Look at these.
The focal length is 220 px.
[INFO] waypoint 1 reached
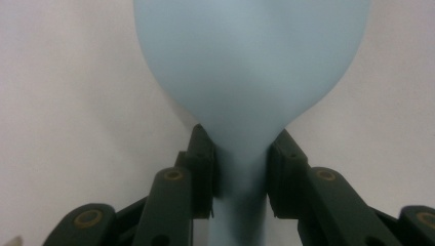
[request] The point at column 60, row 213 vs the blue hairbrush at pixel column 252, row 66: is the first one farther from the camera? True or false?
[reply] true
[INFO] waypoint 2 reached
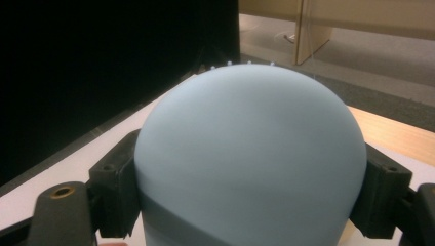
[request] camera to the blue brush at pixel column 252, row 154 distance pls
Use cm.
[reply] 6.5 cm
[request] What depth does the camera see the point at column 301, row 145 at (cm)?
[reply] 6.5 cm
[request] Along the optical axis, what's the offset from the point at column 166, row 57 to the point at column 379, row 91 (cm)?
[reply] 24.1 cm
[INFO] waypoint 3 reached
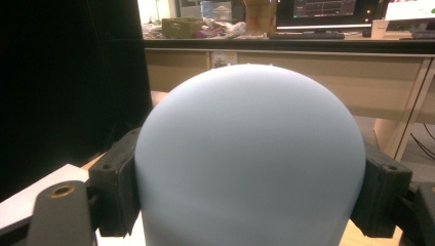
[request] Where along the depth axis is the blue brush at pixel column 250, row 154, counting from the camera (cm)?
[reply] 6.4 cm
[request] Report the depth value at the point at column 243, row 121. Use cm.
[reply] 6.4 cm
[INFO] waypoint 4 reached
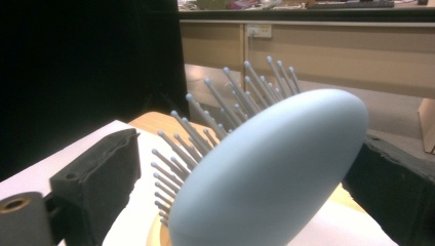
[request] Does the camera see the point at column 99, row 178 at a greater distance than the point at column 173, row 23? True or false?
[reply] false
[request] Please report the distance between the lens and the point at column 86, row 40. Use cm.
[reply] 112.9 cm
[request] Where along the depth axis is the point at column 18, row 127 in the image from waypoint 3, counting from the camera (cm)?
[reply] 100.2 cm
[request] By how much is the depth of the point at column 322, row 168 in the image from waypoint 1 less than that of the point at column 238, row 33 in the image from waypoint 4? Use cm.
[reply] 155.9 cm
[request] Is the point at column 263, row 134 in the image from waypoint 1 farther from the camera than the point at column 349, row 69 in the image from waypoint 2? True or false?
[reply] false
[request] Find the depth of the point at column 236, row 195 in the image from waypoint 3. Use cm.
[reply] 6.5 cm
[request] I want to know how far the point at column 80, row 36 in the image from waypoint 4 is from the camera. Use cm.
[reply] 110.0 cm
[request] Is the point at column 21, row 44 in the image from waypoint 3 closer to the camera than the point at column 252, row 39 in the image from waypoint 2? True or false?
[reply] true
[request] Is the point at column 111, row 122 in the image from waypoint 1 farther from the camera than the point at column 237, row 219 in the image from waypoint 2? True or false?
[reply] true
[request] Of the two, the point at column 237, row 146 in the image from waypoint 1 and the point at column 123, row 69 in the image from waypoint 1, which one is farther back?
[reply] the point at column 123, row 69 in the image from waypoint 1
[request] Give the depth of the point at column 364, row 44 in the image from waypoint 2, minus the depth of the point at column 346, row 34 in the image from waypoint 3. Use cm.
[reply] 53.1 cm
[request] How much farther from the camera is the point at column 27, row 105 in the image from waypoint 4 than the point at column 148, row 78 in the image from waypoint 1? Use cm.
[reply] 79.7 cm
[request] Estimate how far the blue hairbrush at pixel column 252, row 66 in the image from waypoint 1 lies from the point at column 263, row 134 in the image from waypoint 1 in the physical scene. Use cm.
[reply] 2.5 cm
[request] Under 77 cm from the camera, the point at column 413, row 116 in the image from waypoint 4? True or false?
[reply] false
